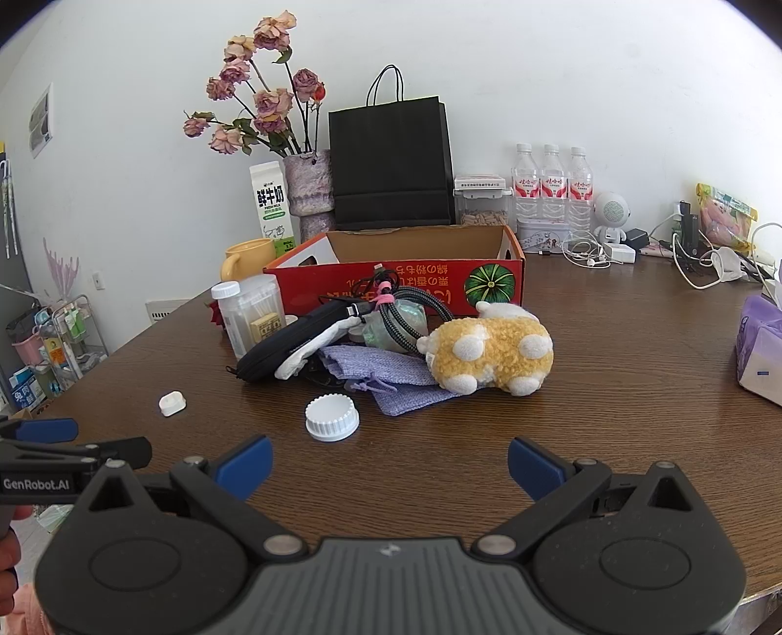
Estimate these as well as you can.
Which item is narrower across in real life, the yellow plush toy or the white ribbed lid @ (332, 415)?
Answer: the white ribbed lid
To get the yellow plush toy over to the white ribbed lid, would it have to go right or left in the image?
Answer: left
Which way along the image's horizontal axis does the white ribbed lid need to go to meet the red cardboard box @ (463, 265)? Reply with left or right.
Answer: right
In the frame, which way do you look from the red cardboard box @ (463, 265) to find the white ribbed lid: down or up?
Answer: down
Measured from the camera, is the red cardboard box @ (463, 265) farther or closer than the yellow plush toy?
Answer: farther
